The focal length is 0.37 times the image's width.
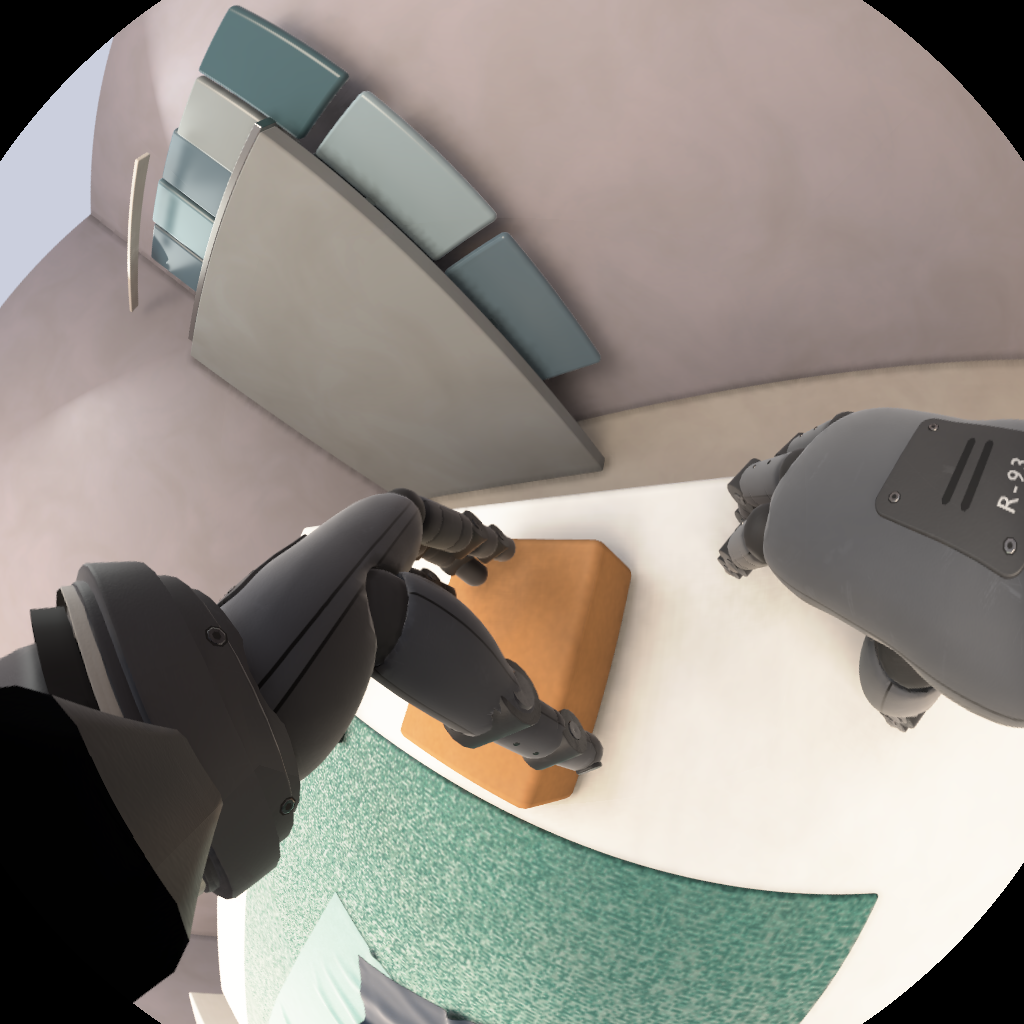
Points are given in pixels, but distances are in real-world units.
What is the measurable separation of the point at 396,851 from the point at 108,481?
178.3 cm

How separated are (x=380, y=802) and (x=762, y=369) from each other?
4.575 feet

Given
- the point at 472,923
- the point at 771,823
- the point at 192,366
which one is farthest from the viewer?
the point at 192,366

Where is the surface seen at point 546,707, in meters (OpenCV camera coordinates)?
(0.011, 0.063, 0.110)

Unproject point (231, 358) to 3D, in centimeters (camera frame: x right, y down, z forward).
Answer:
(-116.5, -63.8, 115.6)

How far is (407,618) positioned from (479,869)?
255 mm

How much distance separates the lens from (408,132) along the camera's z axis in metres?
0.470

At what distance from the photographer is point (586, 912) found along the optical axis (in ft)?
0.424

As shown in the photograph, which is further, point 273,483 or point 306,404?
point 273,483

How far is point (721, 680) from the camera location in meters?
0.173

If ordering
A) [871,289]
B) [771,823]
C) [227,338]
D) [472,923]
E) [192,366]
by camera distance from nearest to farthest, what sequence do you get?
[771,823], [472,923], [871,289], [227,338], [192,366]

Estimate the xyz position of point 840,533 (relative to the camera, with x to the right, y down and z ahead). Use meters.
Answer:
(0.074, 0.005, 0.061)

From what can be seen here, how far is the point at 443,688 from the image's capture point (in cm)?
8.3

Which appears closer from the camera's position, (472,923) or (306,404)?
(472,923)

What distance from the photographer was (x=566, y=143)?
0.558 meters

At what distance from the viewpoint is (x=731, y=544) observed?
12.5 cm

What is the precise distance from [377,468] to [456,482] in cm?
43.4

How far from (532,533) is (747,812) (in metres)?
0.263

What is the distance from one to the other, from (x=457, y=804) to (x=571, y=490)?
47.29 inches

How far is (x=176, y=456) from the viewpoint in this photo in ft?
3.832

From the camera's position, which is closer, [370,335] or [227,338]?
[370,335]

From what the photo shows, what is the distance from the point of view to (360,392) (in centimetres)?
122.3

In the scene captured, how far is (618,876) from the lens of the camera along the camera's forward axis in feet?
0.448
